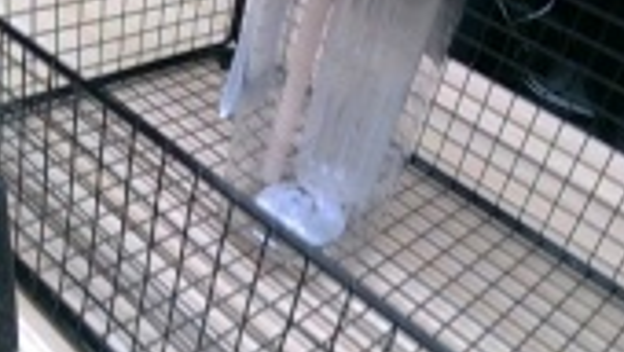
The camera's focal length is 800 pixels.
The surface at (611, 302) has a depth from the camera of 14 in.
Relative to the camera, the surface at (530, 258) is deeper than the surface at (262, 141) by 3 in.
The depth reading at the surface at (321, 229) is 13 in.
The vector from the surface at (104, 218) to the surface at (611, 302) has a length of 9 in.
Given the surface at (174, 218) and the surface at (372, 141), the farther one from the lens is the surface at (174, 218).
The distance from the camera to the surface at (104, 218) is 13 in.
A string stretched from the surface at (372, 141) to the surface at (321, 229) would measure 2 in.
